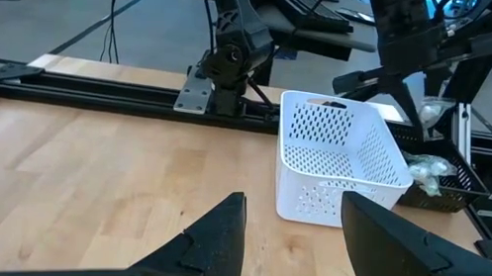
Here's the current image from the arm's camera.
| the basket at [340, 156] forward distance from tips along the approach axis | 37.5 centimeters |
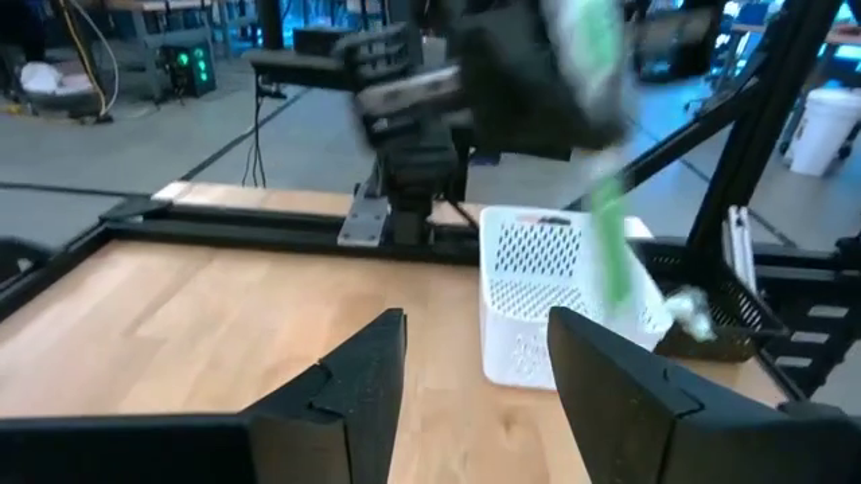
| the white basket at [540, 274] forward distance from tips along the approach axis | 37.5 centimeters |
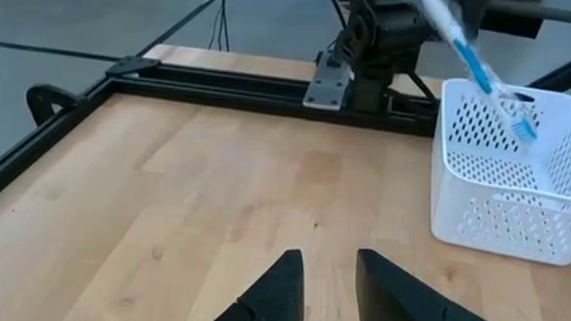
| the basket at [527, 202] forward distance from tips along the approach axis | 20.9 centimeters |
